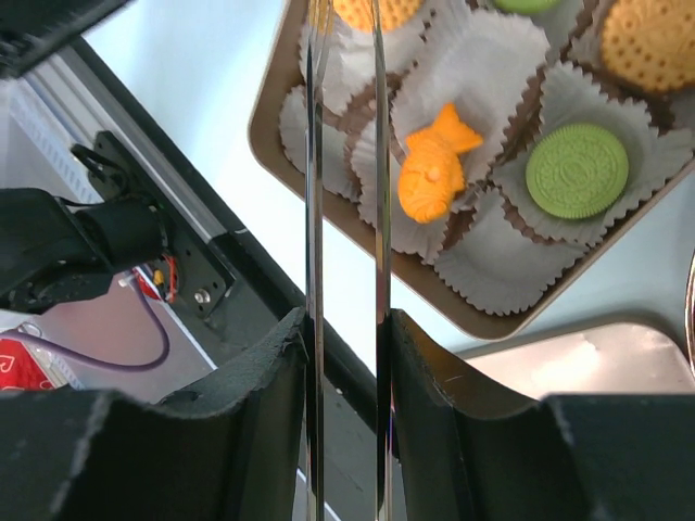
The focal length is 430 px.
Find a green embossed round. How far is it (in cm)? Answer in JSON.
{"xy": [578, 170], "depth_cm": 19.8}
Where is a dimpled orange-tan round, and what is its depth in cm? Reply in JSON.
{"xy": [652, 42], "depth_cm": 17.0}
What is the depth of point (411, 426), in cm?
8.5
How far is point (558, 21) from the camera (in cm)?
17.8
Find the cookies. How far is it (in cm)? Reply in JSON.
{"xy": [436, 163], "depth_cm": 22.1}
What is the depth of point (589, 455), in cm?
3.1
